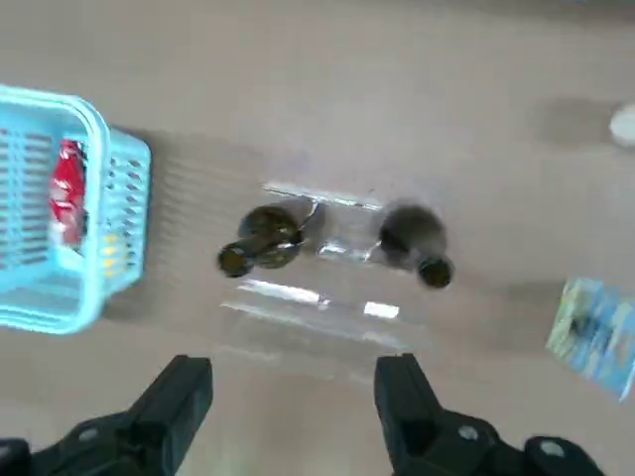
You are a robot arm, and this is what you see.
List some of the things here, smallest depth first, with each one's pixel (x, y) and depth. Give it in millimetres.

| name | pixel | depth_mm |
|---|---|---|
| dark glass bottle | [271, 236] | 382 |
| blue patterned box | [592, 332] | 543 |
| light blue plastic basket | [46, 287] | 629 |
| red bottle | [67, 184] | 641 |

